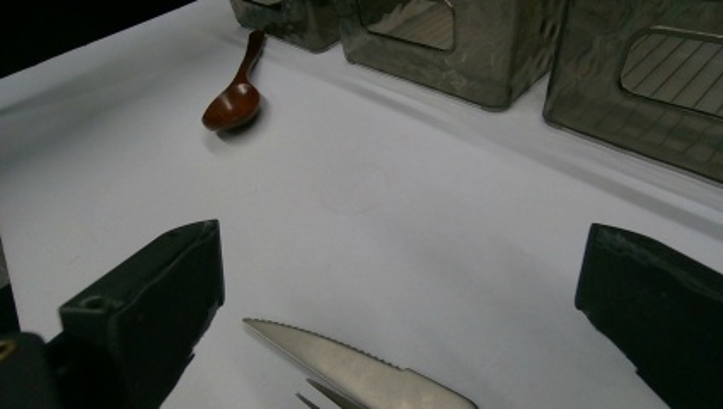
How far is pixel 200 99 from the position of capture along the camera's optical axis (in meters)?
0.309

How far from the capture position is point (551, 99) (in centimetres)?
20.3

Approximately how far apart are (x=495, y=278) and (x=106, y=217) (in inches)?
8.91

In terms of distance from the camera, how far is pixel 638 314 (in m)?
0.069

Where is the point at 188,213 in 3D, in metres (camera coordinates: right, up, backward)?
(-0.101, -0.006, -0.216)

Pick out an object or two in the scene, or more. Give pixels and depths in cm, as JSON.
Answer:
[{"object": "serrated knife", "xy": [358, 365], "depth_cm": 14.0}]

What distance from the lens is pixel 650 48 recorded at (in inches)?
9.54

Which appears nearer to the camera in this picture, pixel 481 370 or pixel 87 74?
pixel 481 370

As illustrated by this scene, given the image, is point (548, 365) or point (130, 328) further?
point (548, 365)

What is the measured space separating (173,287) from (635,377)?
14.3cm

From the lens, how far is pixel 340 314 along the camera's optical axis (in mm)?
156

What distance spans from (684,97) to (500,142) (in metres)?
0.104

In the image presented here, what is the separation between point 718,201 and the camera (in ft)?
0.526

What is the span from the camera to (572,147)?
0.198m

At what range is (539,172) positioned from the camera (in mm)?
189

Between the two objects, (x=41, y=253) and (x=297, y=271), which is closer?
(x=297, y=271)

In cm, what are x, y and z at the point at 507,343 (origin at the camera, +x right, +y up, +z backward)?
(5.4, -5.2, -13.6)
